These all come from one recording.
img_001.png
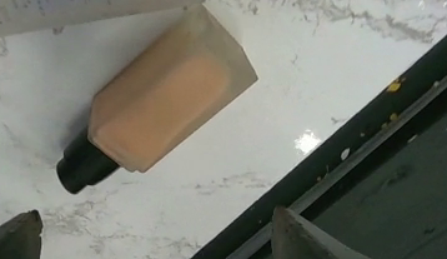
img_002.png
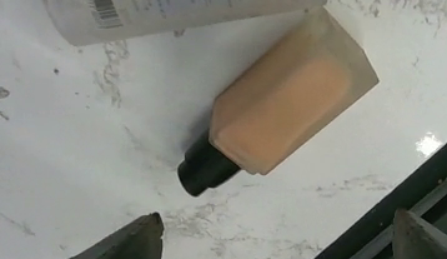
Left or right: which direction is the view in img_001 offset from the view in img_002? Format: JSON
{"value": "right"}
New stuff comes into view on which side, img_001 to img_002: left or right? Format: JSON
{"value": "left"}
